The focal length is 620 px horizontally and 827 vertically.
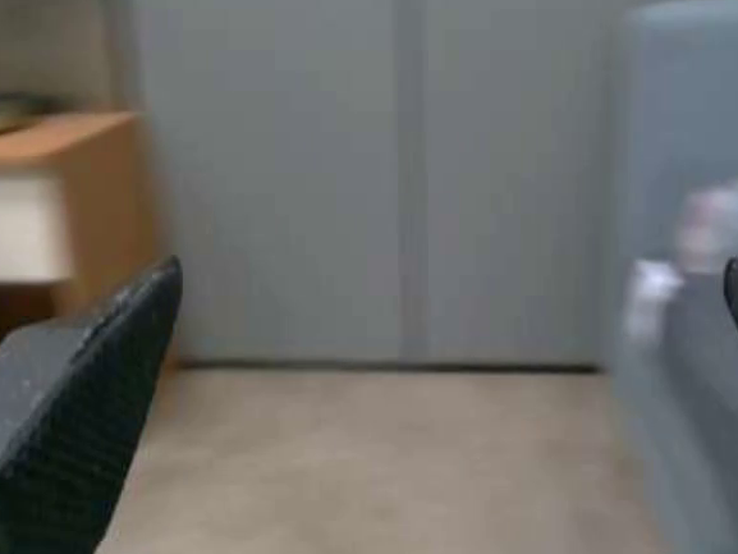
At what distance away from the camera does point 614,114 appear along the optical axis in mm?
1169

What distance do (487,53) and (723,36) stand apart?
41.3cm

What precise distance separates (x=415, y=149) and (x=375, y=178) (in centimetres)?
9.6

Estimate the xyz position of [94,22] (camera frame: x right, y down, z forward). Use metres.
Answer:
(-0.556, -0.387, 1.255)

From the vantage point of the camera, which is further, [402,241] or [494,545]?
[402,241]

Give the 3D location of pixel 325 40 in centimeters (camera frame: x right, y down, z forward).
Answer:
(-8.6, -35.2, 121.5)

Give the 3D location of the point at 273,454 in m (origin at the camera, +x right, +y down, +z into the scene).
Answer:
(-0.184, 0.256, 1.193)

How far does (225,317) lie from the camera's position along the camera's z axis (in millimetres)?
1432

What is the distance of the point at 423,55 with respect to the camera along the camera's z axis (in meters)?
1.203

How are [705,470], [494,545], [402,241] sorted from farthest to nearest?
1. [402,241]
2. [494,545]
3. [705,470]

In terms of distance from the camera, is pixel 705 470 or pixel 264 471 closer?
pixel 705 470

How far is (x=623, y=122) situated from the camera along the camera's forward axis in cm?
105.4

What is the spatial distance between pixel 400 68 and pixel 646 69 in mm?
458

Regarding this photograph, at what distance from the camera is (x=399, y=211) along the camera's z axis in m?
1.307

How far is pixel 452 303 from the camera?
1360 millimetres

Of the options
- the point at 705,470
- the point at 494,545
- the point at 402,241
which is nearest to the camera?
the point at 705,470

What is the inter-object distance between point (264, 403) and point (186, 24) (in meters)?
0.606

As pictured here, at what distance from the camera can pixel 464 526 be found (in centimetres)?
100.7

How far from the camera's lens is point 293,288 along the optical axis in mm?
1391

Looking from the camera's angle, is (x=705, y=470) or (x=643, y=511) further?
(x=643, y=511)

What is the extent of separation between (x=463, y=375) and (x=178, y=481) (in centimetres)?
62.6

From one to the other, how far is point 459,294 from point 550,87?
383 mm

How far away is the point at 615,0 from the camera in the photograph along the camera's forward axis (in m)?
1.128
